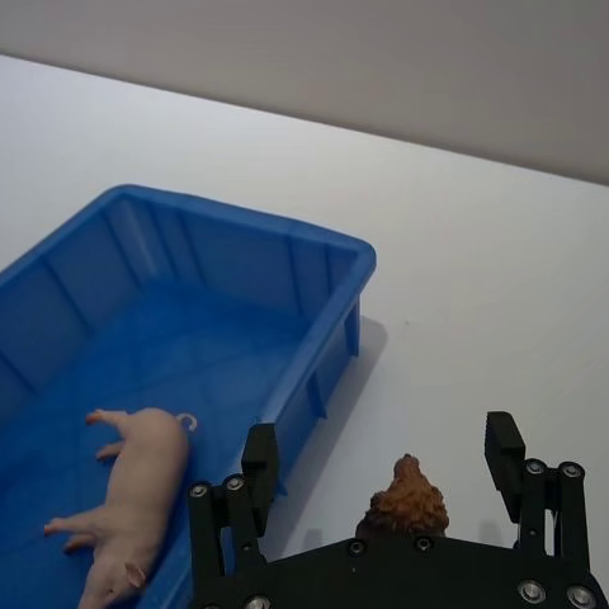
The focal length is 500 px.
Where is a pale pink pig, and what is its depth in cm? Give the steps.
Position in the image: (124, 529)
Endpoints: (86, 579), (151, 409)
Size in the image = √((151 − 86)² + (579 − 409)²) = 182 px
True size ≈ 7.7 cm
Distance = focal length × true size / size in the image = 500 × 7.7 / 182 = 21.2 cm
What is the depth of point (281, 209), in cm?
41.1
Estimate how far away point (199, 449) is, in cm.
26.2
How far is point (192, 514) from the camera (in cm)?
14.1
